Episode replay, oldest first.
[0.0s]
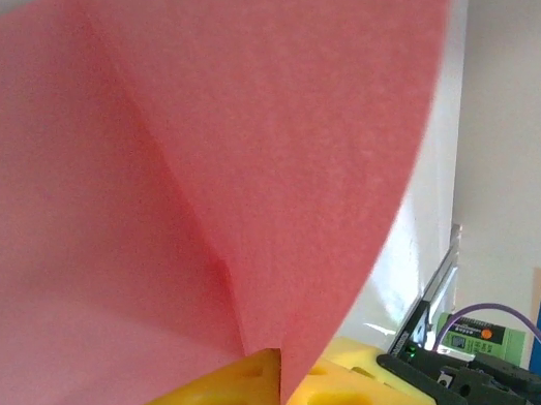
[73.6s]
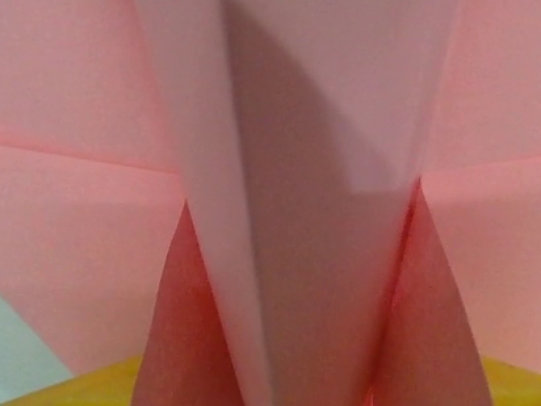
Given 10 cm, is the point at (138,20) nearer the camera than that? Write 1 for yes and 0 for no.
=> 1
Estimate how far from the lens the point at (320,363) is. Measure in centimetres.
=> 8.7
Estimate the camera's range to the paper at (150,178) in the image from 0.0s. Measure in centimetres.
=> 13.2
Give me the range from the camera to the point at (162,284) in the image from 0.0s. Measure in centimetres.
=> 14.2
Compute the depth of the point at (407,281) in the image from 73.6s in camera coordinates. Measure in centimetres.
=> 8.7
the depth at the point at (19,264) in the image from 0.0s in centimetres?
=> 10.2
